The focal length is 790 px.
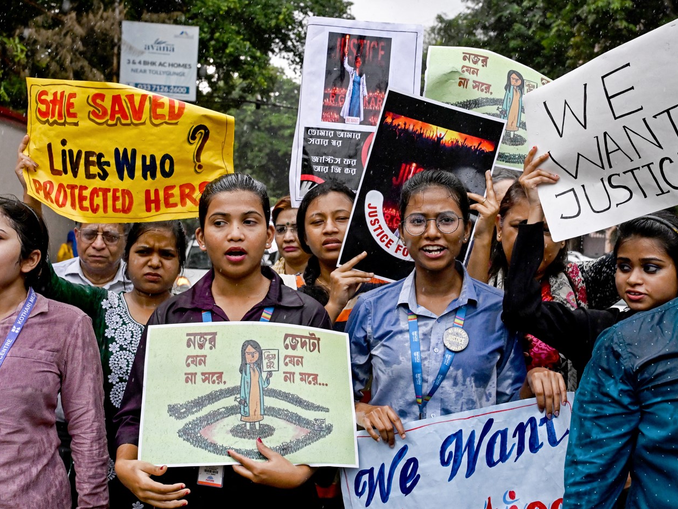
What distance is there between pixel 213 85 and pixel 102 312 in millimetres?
15543

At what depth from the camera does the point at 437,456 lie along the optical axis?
2.84m

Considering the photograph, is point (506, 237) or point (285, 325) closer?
point (285, 325)

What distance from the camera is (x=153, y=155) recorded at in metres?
4.04

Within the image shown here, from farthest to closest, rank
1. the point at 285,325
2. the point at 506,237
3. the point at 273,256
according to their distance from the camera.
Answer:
the point at 273,256
the point at 506,237
the point at 285,325

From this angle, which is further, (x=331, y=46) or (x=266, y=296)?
(x=331, y=46)

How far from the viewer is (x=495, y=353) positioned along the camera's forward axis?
289 centimetres

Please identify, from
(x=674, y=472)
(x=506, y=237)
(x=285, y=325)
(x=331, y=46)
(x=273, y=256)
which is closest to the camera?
(x=674, y=472)

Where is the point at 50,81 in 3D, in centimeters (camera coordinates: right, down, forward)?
(-149, -89, 405)

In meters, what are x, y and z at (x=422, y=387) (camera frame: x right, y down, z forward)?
(0.30, 0.48, 2.85)

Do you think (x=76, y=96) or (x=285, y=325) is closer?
(x=285, y=325)

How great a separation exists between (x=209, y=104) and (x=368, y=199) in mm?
15712

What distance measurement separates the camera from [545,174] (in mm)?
3106

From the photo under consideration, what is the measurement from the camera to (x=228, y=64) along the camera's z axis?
18.5 metres

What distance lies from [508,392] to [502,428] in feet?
0.48

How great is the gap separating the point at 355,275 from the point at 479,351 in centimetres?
77

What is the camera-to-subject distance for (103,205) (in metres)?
3.97

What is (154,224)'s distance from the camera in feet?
13.1

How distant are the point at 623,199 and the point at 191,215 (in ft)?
6.65

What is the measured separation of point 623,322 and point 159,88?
1384 cm

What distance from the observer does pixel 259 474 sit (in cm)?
252

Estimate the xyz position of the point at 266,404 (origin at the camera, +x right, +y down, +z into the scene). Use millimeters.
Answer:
(-244, 507, 2659)

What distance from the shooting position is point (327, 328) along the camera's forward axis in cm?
292
